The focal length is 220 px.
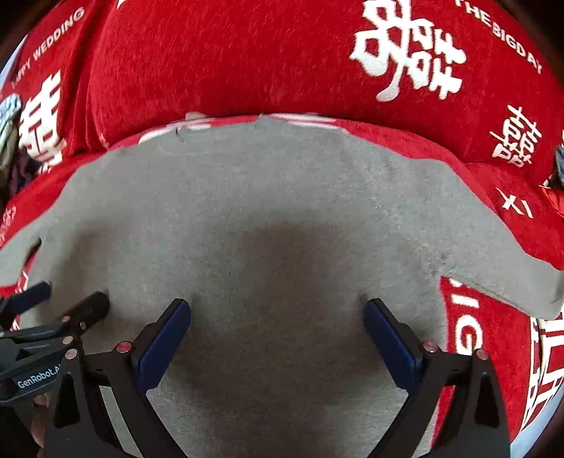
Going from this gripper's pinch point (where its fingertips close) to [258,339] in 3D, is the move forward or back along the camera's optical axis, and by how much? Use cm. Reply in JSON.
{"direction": "back", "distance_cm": 2.0}

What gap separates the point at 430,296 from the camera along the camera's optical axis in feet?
0.359

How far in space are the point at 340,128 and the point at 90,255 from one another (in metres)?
0.336

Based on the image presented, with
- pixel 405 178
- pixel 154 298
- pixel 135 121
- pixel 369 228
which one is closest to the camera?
pixel 154 298

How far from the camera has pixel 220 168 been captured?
7.73 inches

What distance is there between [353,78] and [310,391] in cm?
33.2

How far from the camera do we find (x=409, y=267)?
0.411ft

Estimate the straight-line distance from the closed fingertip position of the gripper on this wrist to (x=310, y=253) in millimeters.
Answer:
36

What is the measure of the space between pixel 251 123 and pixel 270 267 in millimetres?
216

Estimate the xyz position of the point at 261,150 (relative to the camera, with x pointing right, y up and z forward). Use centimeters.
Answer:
(-1.5, 9.2, 21.0)

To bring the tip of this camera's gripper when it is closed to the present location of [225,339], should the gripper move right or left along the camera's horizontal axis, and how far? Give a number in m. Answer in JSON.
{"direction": "left", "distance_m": 0.029}

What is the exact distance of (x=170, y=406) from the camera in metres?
0.086

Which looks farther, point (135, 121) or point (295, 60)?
point (135, 121)

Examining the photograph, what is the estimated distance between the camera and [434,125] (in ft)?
0.801

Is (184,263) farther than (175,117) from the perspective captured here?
No

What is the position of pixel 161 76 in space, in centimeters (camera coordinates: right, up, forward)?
(-17.3, 24.7, 22.1)

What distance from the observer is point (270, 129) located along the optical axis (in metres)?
0.237

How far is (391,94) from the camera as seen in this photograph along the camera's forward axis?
0.222 m

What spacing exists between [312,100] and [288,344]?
0.998 ft

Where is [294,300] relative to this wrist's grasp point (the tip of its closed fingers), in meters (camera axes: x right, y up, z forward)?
(0.009, 0.002, -0.009)

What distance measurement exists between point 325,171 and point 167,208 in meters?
0.143

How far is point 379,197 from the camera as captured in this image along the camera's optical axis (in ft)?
0.537

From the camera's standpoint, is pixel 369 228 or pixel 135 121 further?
pixel 135 121

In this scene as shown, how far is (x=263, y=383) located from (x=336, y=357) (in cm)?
4.1

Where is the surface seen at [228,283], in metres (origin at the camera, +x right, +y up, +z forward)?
(-0.029, -0.026, 0.128)

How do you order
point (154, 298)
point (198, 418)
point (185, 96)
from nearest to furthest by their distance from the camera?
point (198, 418)
point (154, 298)
point (185, 96)

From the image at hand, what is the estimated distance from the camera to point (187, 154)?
0.725ft
